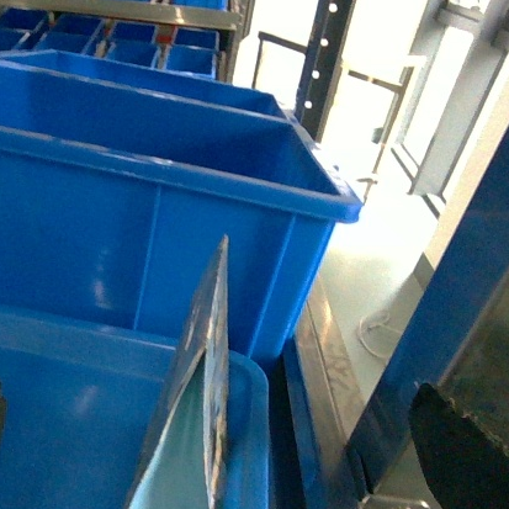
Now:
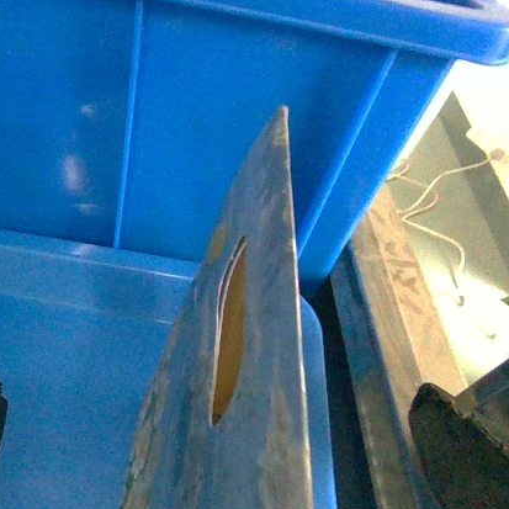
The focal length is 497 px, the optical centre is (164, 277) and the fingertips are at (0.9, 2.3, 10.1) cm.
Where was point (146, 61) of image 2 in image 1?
[159, 220]
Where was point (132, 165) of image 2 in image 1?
[148, 280]
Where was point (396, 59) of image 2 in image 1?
[296, 220]
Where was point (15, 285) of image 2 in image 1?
[62, 351]
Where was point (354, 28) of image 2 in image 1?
[271, 204]
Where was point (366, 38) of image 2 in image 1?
[278, 209]
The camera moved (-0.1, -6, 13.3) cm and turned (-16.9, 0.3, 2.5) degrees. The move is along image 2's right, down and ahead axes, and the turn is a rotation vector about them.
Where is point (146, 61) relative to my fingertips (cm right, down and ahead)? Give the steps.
Match in image 1: (159, 220)
Lens distortion: small
Corrected for the turn = (159, 220) rotated by (16.9, -0.3, -2.5) degrees = (150, 62)
Shift in x = 150 - 146 = 4 px, too small to triangulate
Depth by eye ≈ 19.7 cm
Right of the camera = (x - centre x) * depth / focal length = (146 - 164) * 19.7 / 497 = -0.7 cm
Down from the camera = (y - centre y) * depth / focal length = (61 - 277) * 19.7 / 497 = -8.6 cm
Offset = (right, down, depth) - fingertips = (-0.7, -8.6, 19.7) - (0.9, 2.3, 10.1) = (-1.6, -10.9, 9.6) cm
Between the fingers? no
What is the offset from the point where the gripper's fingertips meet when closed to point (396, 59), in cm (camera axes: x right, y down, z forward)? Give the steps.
Match in image 1: (296, 220)
Lens distortion: small
Corrected for the turn = (296, 220) rotated by (16.9, -0.3, -2.5) degrees = (298, 55)
Shift in x = 298 - 396 = -98 px
Pixels from centre = 298 - 164 = 134 px
Depth = (focal length * move right - pixels from centre * move ahead) / shift = (497 * (-0.1) - 134 * 13.3) / (-98) = (-49.7 - 1782.2) / (-98) = -1831.9 / (-98) = 18.7 cm
Right of the camera = (x - centre x) * depth / focal length = (396 - 164) * 18.7 / 497 = 8.7 cm
Down from the camera = (y - centre y) * depth / focal length = (59 - 277) * 18.7 / 497 = -8.2 cm
Offset = (right, down, depth) - fingertips = (8.7, -8.2, 18.7) - (0.9, 2.3, 10.1) = (7.8, -10.5, 8.6) cm
Between the fingers? no
